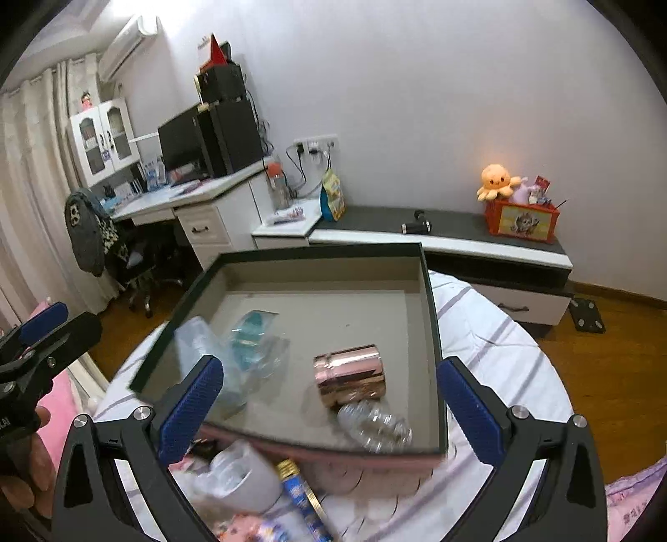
**Check whether the distance from the camera to pixel (199, 357) exceeds 29 centimeters. Return JSON.**
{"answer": false}

**Check whether the distance from the camera to pixel (355, 363) exceeds 10 centimeters. Return JSON.**
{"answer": true}

**Check whether the distance from the camera to pixel (452, 99) exceeds 40 centimeters. Return JSON.**
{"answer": true}

**Check whether the distance from the camera to pixel (429, 240) exceeds 200 centimeters. Return JSON.**
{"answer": false}

**Check whether the distance from the camera to pixel (300, 435) exceeds 30 centimeters. Return JSON.**
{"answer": false}

**Check whether the distance from the camera to pixel (480, 230) exceeds 170 centimeters. Return JSON.**
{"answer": false}

**Need depth of pixel (519, 186) from the camera. Measure in centimeters. Return JSON.**
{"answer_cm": 79.2}

